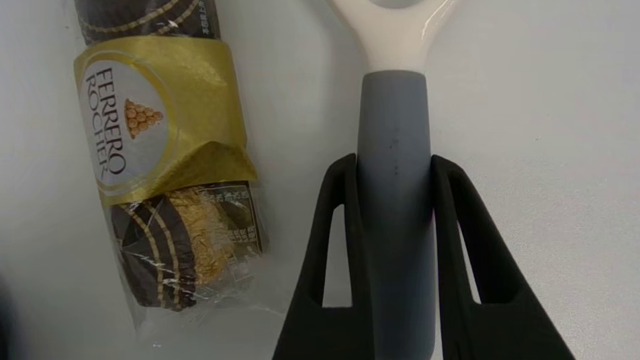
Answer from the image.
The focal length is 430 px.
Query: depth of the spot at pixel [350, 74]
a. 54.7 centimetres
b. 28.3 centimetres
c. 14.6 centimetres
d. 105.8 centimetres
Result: c. 14.6 centimetres
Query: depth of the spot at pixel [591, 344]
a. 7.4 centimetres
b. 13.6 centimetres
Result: b. 13.6 centimetres
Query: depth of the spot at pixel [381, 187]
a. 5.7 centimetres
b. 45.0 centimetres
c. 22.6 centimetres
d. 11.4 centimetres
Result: d. 11.4 centimetres
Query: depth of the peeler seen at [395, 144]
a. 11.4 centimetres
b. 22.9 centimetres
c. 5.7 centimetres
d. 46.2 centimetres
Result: a. 11.4 centimetres
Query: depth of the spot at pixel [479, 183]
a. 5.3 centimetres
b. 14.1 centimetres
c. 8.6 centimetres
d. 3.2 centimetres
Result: b. 14.1 centimetres
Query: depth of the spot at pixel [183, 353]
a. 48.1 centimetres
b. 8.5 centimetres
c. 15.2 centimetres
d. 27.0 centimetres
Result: c. 15.2 centimetres
